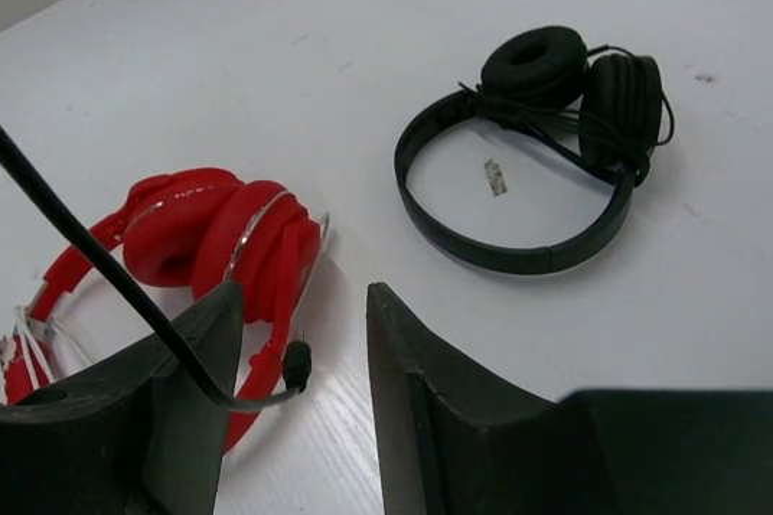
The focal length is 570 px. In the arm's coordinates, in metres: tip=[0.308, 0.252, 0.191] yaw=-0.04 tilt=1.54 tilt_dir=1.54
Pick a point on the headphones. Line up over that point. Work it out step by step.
Headphones: at (537, 74)
Where the gripper would land: (386, 475)
Gap right in the image ≈ 0.116 m
Gap up in the image ≈ 0.219 m
Image right, in the arm's axes = (cos(yaw), sin(yaw)) = (cos(-0.04), sin(-0.04)) = (0.999, -0.040)
Image up, in the arm's axes = (-sin(yaw), cos(yaw)) = (0.040, 0.999)
Move = gap right · image right + gap up · image up = 0.116 · (0.999, -0.040) + 0.219 · (0.040, 0.999) = (0.125, 0.214) m
Target = tip + move = (0.308, 0.252) + (0.125, 0.214) = (0.433, 0.466) m
Distance to move = √(0.125² + 0.214²) = 0.248 m
Lined up before the move (within 0.02 m)? 0.248 ≥ 0.02, so no
